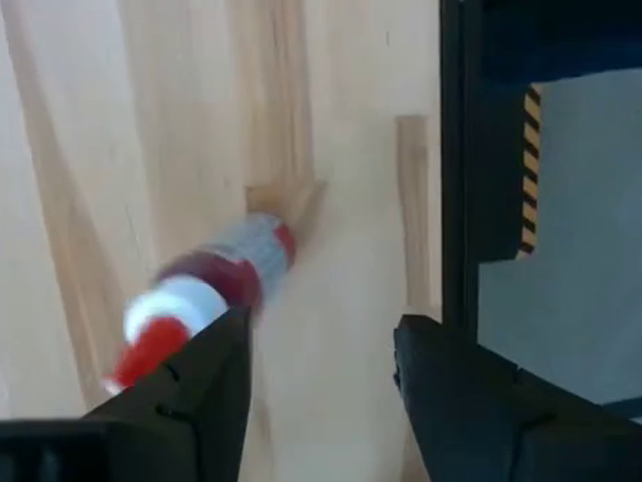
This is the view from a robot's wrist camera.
In the real scene, the black frame rail at (463,156) and point (86,339) are separated by 20.9 centimeters, point to point.
Point (515,426) lies at a distance from point (413,63) of about 19.7 centimeters.
As far as I can tell, the black frame rail at (463,156) is 24.1 centimeters from the camera.
Point (299,152) is at a depth of 22.3 centimeters.
